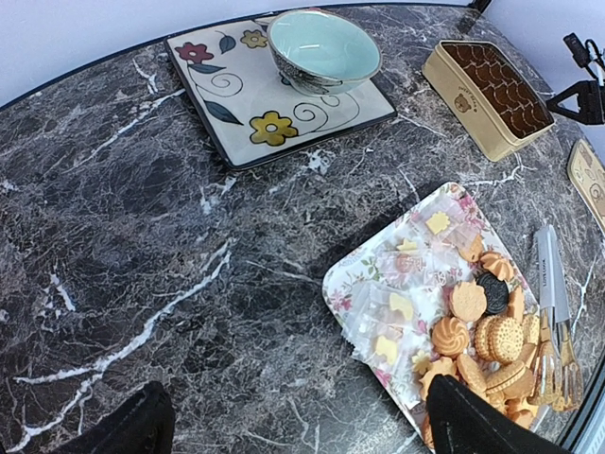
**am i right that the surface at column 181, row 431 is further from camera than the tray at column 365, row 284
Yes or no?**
No.

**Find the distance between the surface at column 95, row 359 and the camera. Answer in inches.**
8.3 inches.

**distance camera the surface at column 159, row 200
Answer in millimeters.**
269 millimeters.

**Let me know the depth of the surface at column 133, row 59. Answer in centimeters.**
32.0 centimeters.

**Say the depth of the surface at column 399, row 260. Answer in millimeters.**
288 millimeters.

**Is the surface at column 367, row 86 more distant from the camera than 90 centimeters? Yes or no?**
No.

